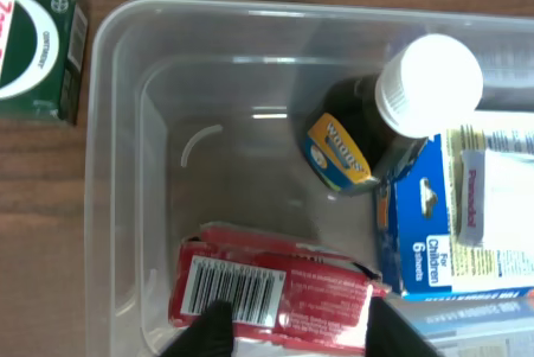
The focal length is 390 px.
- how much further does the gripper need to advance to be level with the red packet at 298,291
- 2.7 centimetres.
